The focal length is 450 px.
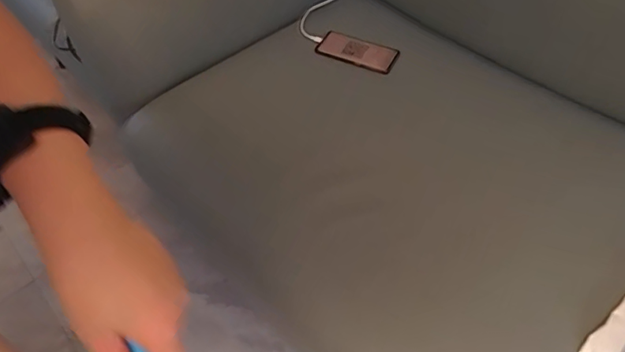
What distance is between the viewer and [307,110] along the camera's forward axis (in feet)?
2.91

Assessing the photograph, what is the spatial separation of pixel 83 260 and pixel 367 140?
24.02 inches

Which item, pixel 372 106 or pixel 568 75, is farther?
pixel 568 75

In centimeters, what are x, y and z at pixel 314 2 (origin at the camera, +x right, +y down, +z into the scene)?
(0.4, -37.0, 96.1)

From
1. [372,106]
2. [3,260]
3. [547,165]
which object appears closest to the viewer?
[547,165]

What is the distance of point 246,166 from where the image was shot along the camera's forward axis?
93.9 centimetres

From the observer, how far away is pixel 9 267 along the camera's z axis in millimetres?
1097

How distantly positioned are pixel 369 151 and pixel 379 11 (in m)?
0.35

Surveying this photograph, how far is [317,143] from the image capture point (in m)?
0.87

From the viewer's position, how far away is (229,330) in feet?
3.21

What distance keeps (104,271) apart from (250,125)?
0.68 m

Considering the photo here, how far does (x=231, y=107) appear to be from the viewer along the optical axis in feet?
3.14

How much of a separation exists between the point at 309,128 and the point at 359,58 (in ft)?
0.54

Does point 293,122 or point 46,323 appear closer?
point 293,122

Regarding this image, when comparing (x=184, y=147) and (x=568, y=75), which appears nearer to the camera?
(x=184, y=147)

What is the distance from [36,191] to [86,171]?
1.24 inches

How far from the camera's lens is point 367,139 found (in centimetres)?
83.1

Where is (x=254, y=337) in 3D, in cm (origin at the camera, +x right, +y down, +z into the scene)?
(-12.5, 35.2, 97.2)

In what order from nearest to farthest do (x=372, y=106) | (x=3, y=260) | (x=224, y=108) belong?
(x=372, y=106) → (x=224, y=108) → (x=3, y=260)

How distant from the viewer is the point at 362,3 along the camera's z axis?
0.97 m

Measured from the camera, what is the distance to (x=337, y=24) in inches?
37.71

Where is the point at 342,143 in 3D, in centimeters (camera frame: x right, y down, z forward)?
(5.7, -6.3, 84.9)
